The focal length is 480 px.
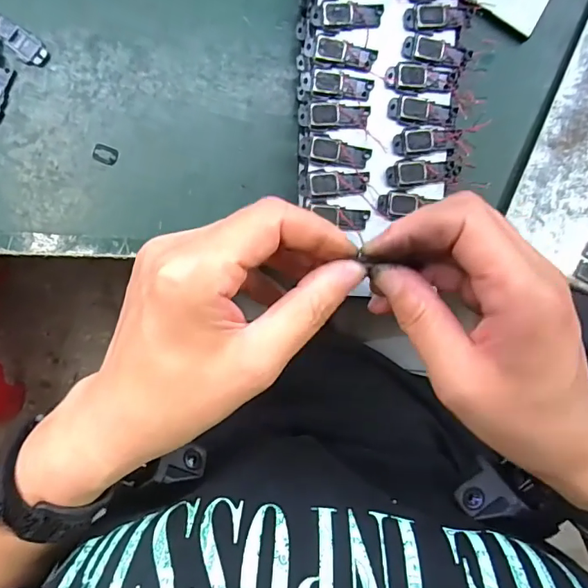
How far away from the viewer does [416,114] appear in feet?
0.894

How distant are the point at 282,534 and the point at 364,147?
8.05 inches

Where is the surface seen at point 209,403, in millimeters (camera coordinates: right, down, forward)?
(-33, 43, 186)

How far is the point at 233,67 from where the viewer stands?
301mm

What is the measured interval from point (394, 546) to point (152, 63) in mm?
298

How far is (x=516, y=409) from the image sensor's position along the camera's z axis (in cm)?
18.7

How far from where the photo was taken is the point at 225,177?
1.010 ft

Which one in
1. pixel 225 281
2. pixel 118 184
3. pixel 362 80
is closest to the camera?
pixel 225 281

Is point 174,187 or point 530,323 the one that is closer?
point 530,323

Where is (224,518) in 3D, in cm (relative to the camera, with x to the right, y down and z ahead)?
(-3.2, 10.2, 21.7)

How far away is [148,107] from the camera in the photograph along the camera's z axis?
0.297 m

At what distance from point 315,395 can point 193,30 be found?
10.31 inches

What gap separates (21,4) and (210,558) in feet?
1.055

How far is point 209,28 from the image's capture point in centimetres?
29.8

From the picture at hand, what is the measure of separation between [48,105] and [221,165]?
0.109m

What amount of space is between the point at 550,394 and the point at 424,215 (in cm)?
8.5

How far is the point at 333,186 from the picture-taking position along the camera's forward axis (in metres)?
0.270

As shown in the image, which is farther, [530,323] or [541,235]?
[541,235]

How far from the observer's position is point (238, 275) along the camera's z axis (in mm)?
177

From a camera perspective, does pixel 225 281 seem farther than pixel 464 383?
No

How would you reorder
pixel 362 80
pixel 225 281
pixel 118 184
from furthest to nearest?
1. pixel 118 184
2. pixel 362 80
3. pixel 225 281

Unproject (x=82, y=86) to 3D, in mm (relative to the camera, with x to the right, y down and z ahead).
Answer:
(-129, -127, 292)

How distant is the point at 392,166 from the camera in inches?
10.78
